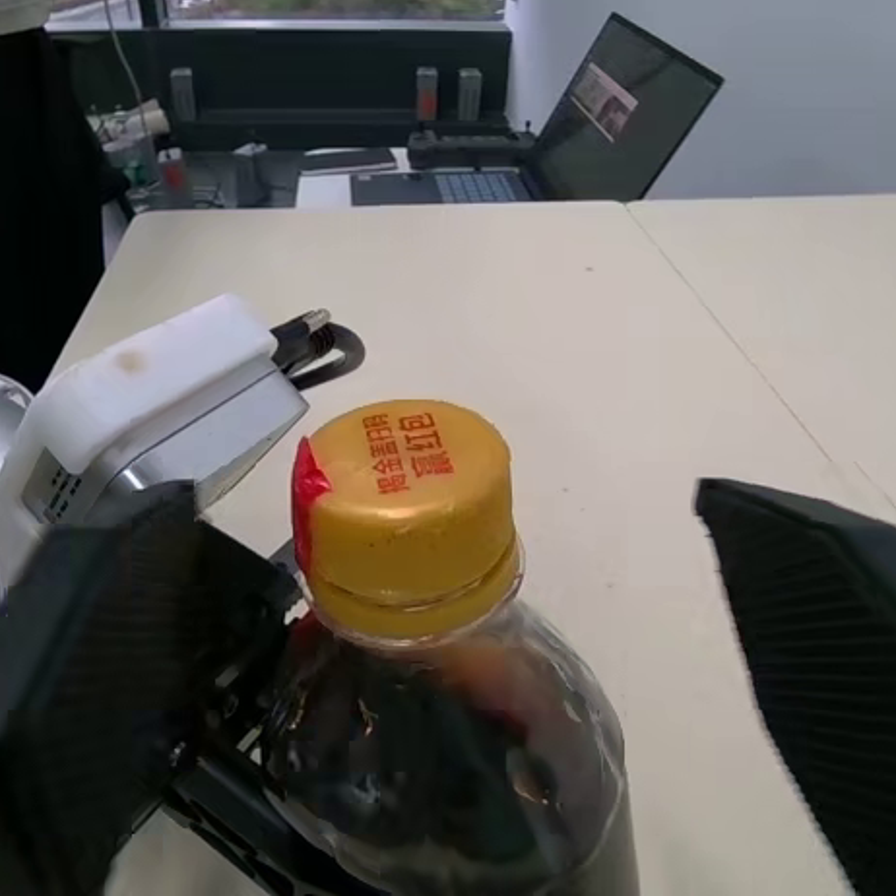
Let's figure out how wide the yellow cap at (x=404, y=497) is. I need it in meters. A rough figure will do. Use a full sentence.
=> From the image, the width of the yellow cap at (x=404, y=497) is estimated at 0.03 m.
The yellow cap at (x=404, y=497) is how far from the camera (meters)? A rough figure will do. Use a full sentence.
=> Measured from the camera, the yellow cap at (x=404, y=497) is 0.09 m away.
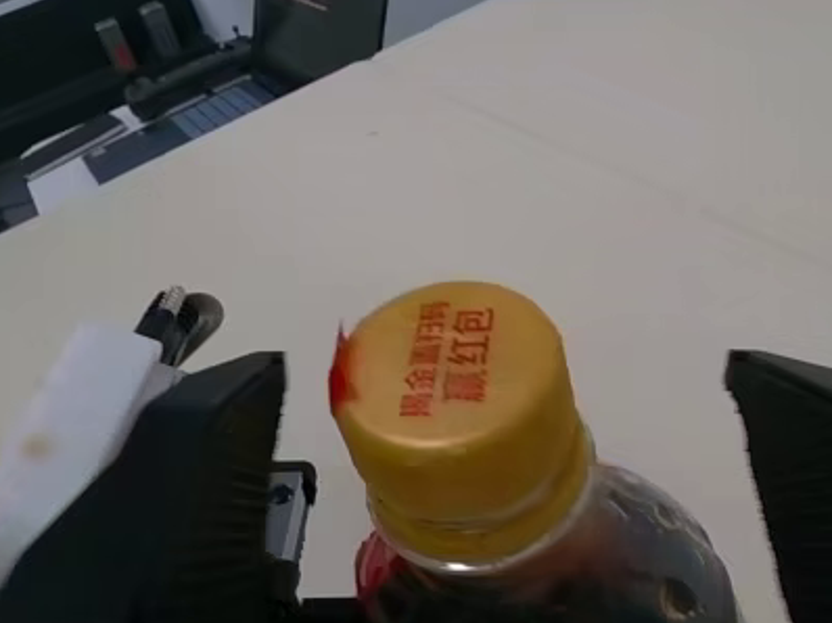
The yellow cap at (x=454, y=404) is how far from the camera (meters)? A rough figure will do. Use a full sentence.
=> Measured from the camera, the yellow cap at (x=454, y=404) is 0.09 m away.
